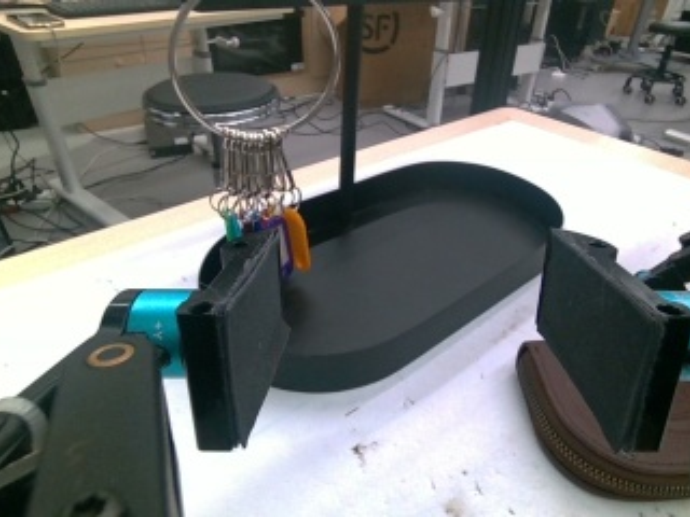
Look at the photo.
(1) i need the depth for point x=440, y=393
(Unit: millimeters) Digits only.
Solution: 257
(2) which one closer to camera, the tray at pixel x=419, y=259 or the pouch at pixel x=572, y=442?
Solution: pouch
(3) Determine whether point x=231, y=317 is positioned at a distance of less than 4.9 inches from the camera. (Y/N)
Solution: Y
